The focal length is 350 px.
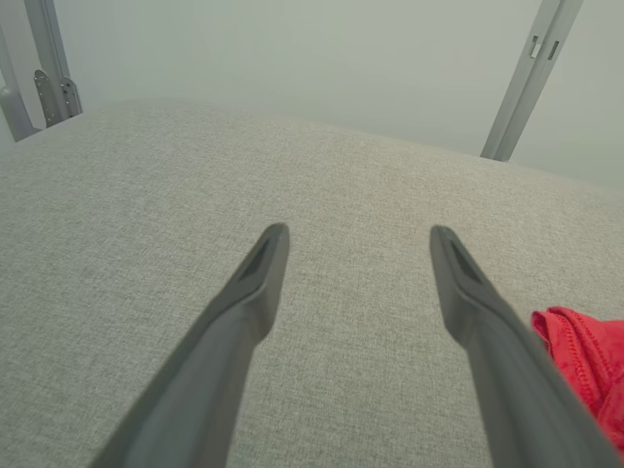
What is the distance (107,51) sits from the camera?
30.72 inches

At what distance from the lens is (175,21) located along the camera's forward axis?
713 millimetres

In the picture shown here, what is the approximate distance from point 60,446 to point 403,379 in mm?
165

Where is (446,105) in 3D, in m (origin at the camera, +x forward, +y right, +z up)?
(0.699, 0.282, 0.270)

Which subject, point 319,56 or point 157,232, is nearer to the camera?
point 157,232

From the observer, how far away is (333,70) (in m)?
0.708

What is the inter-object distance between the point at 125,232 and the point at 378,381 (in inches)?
7.83

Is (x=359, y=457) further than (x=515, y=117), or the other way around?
(x=515, y=117)

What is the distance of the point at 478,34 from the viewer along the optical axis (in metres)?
0.611

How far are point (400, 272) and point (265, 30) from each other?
63.7 cm

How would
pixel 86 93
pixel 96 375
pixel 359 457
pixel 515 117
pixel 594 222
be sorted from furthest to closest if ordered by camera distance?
pixel 86 93 → pixel 515 117 → pixel 594 222 → pixel 96 375 → pixel 359 457

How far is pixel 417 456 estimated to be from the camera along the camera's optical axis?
168 millimetres

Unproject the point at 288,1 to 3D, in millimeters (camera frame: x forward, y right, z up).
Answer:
(649, -44, 442)

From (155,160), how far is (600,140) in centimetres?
84.2

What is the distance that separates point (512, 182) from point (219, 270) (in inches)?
13.26

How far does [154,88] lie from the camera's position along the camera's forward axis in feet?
2.666

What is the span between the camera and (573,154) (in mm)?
705

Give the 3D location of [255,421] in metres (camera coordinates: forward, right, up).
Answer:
(0.177, -0.027, -0.091)

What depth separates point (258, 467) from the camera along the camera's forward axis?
0.164 metres

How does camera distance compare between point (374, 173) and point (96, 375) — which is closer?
point (96, 375)

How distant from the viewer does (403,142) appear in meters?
0.455

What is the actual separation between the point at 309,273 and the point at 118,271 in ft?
0.396

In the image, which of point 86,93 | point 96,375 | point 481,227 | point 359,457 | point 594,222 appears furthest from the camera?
point 86,93
